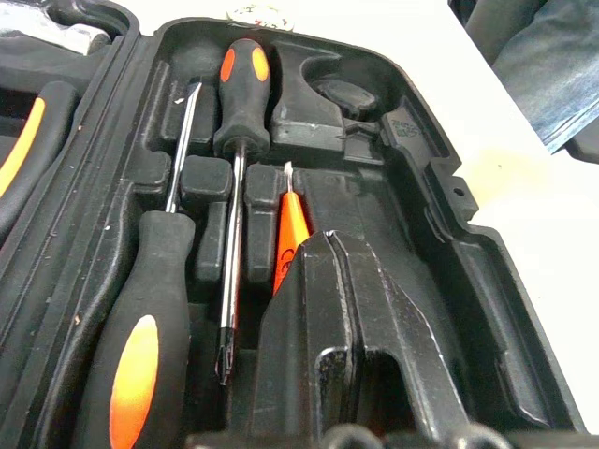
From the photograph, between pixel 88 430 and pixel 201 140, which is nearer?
pixel 88 430

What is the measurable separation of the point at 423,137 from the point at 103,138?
140 mm

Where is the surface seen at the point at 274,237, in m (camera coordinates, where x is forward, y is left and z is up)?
(0.127, 0.009, -0.004)

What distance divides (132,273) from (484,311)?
111 mm

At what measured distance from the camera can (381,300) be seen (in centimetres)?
6.6

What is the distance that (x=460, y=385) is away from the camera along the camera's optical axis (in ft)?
0.397

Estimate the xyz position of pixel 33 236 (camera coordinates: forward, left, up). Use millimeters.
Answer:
(99, 72, -3)

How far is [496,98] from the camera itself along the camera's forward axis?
0.283 metres

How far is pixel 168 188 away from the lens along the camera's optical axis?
13.0cm

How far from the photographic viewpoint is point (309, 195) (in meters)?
0.136

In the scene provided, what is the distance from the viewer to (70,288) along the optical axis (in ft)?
0.306

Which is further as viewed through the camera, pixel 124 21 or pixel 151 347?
pixel 124 21

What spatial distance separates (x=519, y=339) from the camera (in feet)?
0.382

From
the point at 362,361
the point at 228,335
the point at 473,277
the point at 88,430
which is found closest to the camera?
the point at 362,361

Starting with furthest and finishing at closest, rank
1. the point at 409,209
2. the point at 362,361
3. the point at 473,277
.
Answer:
the point at 409,209 → the point at 473,277 → the point at 362,361

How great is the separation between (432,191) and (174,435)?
12.7 cm

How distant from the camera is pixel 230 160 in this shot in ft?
0.503

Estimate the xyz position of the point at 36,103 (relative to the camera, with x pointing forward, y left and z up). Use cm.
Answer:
(13.2, 9.5, 4.4)

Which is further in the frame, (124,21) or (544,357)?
(124,21)

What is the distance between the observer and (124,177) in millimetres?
125

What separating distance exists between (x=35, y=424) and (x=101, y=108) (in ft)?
0.345

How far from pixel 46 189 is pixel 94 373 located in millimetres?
58

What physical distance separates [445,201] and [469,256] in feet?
0.079
